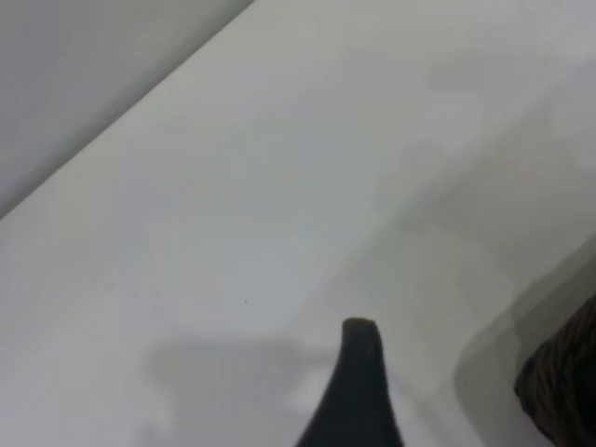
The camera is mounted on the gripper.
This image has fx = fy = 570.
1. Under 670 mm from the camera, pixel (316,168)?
yes
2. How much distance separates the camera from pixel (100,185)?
Around 415 mm.
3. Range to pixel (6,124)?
That's 386 mm.
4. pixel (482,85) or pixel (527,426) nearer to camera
It looks like pixel (527,426) is nearer.
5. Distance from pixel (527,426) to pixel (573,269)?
Approximately 116 mm.
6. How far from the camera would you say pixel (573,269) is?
I'd estimate 417 mm.
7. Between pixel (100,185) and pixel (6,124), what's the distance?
Best guess: 71 mm.
